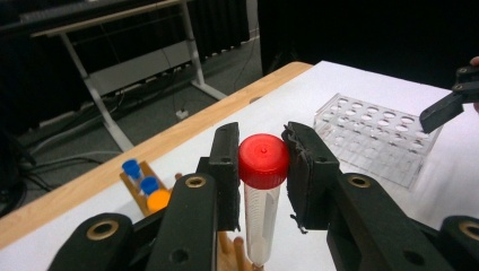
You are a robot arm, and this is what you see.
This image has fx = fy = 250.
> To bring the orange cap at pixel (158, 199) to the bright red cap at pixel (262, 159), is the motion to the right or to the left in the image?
right
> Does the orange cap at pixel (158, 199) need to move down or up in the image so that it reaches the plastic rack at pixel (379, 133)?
up
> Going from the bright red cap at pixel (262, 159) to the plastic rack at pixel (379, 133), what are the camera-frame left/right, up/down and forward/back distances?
right by 7.2 inches, up by 0.4 inches and forward by 9.6 inches
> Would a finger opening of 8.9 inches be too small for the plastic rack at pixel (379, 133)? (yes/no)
no
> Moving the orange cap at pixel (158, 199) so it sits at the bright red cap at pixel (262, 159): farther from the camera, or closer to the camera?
closer
